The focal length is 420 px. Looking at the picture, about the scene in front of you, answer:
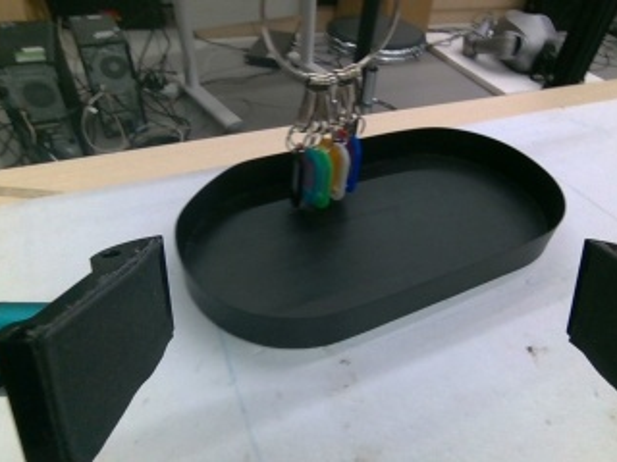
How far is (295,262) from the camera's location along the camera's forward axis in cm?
29.0

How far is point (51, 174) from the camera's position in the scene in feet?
1.269

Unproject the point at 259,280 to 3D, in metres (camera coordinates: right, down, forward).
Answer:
(-0.032, 0.032, 0.277)

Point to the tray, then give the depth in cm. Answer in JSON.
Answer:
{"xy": [419, 231], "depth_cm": 32.0}

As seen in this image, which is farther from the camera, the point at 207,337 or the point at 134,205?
the point at 134,205

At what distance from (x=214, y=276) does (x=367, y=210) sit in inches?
5.14

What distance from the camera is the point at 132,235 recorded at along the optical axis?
307 mm

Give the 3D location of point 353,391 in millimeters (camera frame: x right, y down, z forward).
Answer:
(25, 87, 226)

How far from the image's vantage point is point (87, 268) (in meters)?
0.283

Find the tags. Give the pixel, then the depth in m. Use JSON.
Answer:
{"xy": [324, 170], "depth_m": 0.293}

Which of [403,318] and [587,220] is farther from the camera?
[587,220]

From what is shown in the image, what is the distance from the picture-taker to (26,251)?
293 millimetres

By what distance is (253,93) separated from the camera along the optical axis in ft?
6.427

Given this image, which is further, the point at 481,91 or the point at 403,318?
the point at 481,91

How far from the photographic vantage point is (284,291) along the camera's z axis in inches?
10.67

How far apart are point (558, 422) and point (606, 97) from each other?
0.546m

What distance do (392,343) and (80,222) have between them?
0.788ft

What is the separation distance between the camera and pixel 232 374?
0.231 meters

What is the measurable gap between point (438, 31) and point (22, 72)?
240.3cm
